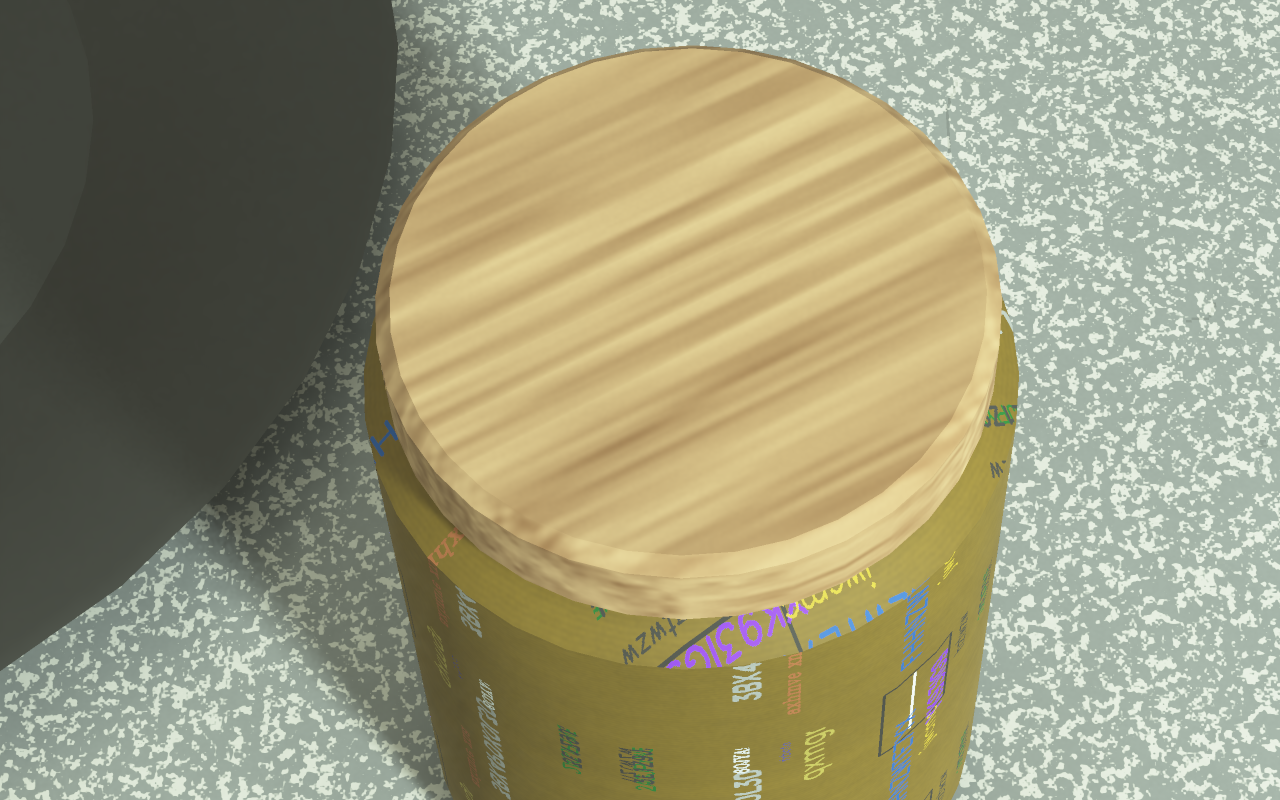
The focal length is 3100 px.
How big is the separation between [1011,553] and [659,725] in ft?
0.412

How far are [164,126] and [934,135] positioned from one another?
0.445 ft

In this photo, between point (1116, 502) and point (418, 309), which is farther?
point (1116, 502)

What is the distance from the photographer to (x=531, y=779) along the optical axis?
16.82 inches

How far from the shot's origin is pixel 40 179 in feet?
1.787

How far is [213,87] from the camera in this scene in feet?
1.788

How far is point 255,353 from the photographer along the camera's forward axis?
0.510 metres

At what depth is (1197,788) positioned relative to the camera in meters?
0.484

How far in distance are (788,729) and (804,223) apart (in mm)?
66

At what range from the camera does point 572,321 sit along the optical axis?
38.3cm

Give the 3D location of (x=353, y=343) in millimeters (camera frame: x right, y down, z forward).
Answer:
(-49, -10, 530)

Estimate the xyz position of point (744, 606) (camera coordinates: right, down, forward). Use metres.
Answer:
(0.013, 0.025, 0.374)

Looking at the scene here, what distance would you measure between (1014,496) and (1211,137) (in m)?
0.081

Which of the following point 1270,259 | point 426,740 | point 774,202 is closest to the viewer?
point 774,202

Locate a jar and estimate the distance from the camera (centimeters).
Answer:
[694,437], 37.4 centimeters

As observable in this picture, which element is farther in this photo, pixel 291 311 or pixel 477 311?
pixel 291 311

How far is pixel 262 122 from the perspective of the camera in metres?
0.538

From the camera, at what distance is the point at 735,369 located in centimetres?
37.8
